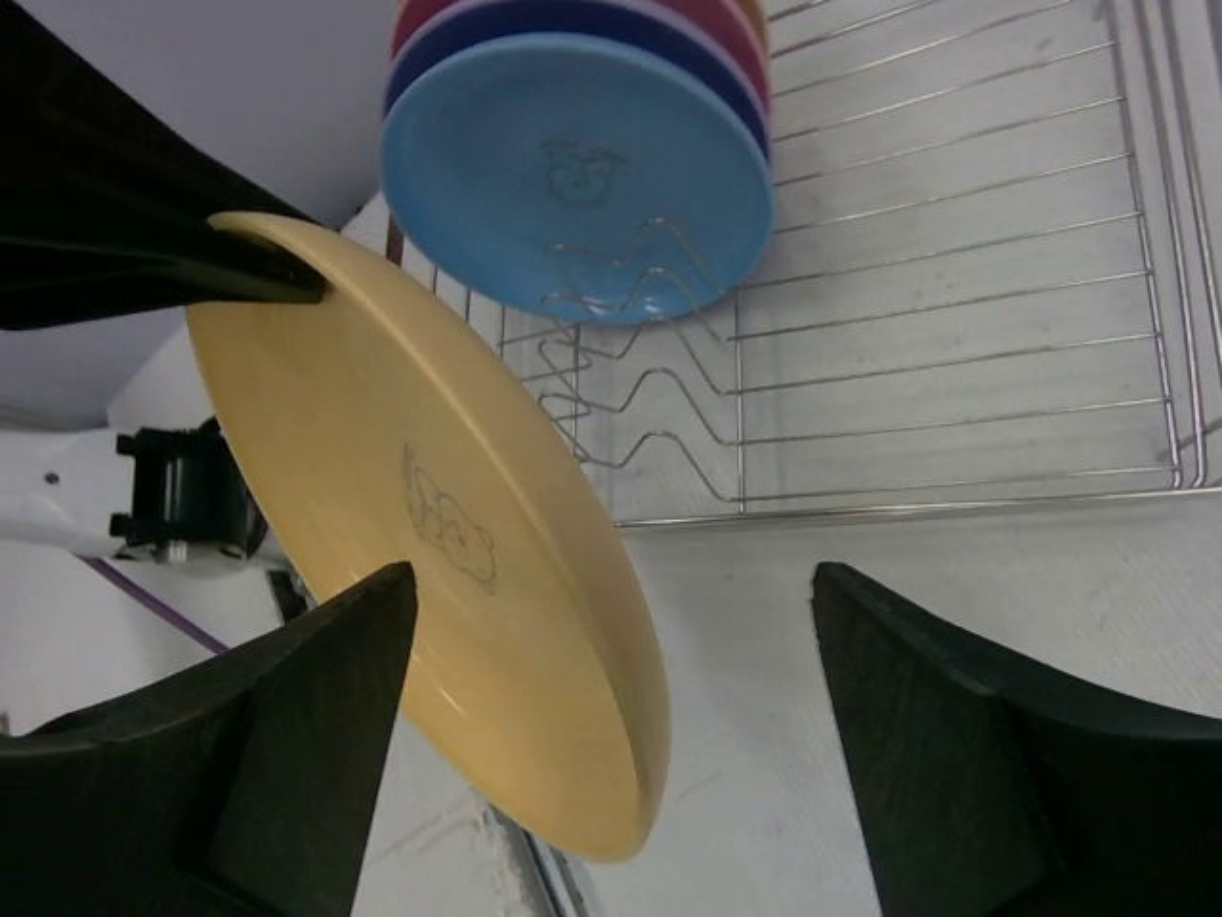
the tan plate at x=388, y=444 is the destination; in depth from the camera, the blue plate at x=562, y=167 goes closer
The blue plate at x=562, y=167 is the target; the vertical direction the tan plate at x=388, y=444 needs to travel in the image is up.
